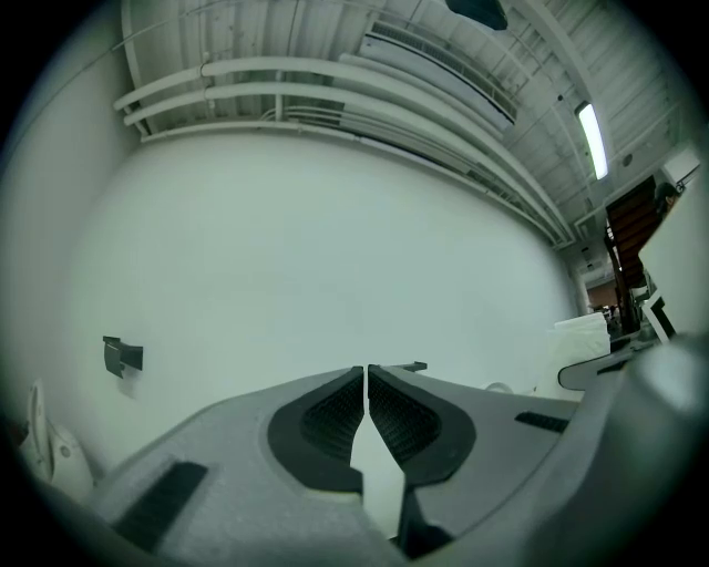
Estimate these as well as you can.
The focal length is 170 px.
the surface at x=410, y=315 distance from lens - 736 mm
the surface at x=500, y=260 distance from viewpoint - 1135 mm
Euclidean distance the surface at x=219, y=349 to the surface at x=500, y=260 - 1852 mm
